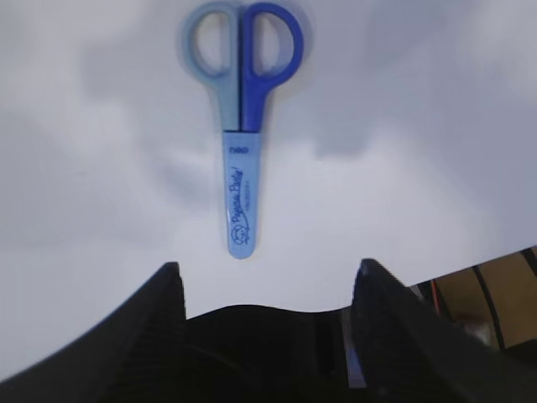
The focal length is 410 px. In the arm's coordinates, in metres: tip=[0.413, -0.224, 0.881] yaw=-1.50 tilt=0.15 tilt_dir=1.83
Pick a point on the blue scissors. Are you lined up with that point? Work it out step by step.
Blue scissors: at (244, 126)
Where the gripper would land: (290, 158)
Error right in the image ≈ -0.021 m
Error up in the image ≈ 0.018 m
Image right, in the arm's axes = (cos(yaw), sin(yaw)) = (cos(-1.50), sin(-1.50)) = (0.071, -0.997)
Image up, in the arm's axes = (-sin(yaw), cos(yaw)) = (0.997, 0.071)
Move = error right × image right + error up × image up = -0.021 × (0.071, -0.997) + 0.018 × (0.997, 0.071) = (0.016, 0.022) m
Target = tip + move = (0.413, -0.224) + (0.016, 0.022) = (0.429, -0.202) m
Distance to move = √(0.016² + 0.022²) = 0.027 m
Lined up (within 0.02 m)? 0.027 ≥ 0.02, so no
